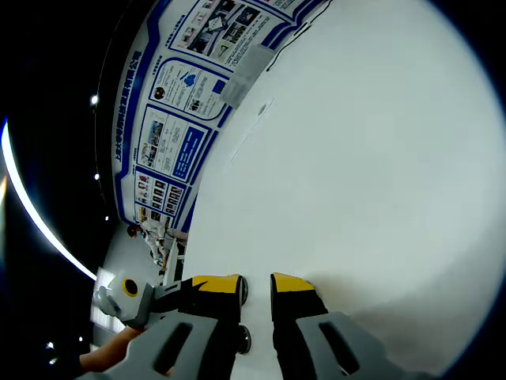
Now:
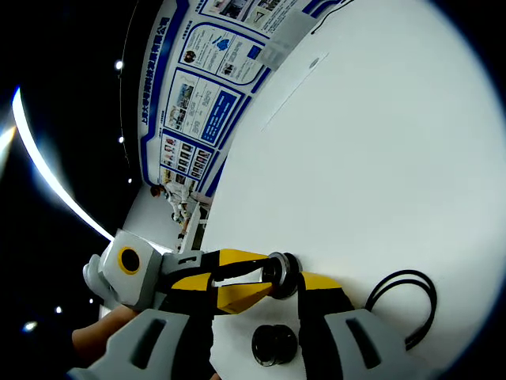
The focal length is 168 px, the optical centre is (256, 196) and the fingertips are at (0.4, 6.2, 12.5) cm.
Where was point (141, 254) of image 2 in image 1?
[139, 282]
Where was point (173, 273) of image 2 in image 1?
[162, 298]
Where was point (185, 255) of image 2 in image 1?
[169, 285]
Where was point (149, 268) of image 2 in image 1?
[145, 292]
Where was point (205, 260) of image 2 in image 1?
[181, 285]
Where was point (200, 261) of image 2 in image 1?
[180, 287]
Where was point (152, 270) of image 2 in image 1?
[147, 294]
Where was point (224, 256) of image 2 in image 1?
[193, 281]
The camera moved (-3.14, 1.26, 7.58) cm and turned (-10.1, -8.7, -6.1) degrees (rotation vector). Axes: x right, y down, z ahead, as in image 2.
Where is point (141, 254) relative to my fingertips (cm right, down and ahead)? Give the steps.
Match in image 1: (139, 282)
Lens distortion: too large to triangulate
Estimated depth ≈ 13.2 cm
Right of the camera ≈ -11.5 cm
Down from the camera ≈ 5.8 cm
From the fingertips = (right, down, depth) − fingertips = (-11.5, 5.8, 13.2) − (0.4, 6.2, 12.5) = (-11.9, -0.4, 0.7) cm
Would closing now pinch that exact spot? no
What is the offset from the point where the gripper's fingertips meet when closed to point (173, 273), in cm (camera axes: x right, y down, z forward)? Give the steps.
Match in image 1: (162, 298)
Lens distortion: too large to triangulate
Estimated depth ≈ 15.0 cm
Right of the camera ≈ -8.9 cm
Down from the camera ≈ 8.3 cm
From the fingertips = (right, down, depth) − fingertips = (-8.9, 8.3, 15.0) − (0.4, 6.2, 12.5) = (-9.3, 2.1, 2.5) cm
Would closing now pinch that exact spot? no
